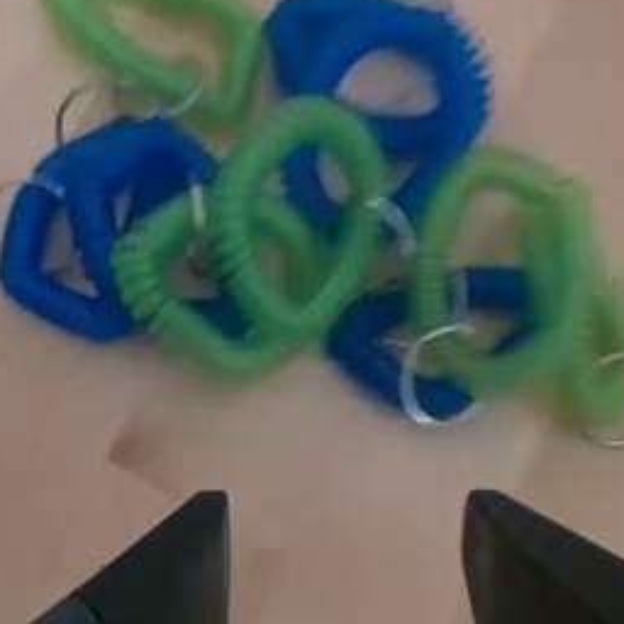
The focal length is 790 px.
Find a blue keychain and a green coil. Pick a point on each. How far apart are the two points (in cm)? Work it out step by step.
Blue keychain: at (371, 366), depth ~ 19.2 cm
Green coil: at (188, 88), depth ~ 19.1 cm
Gap in the image plane ~ 8.1 cm
Depth gap = 19.2 - 19.1 = 0.1 cm
Distance = sqrt(gap in the image plane**2 + depth gap**2) = sqrt(8.1**2 + 0.1**2) = 8.1 cm
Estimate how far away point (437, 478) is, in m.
0.20
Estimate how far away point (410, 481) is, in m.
0.20
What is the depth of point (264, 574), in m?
0.20
